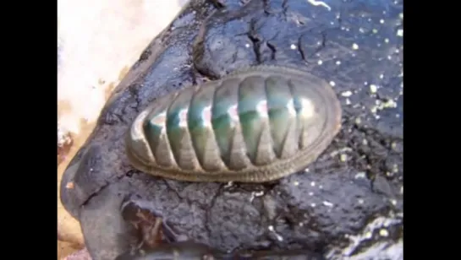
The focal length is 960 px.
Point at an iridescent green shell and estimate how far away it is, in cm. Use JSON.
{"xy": [236, 127], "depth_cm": 22.0}
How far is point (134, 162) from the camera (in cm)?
23.6
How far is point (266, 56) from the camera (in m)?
0.232
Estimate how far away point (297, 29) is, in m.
0.233
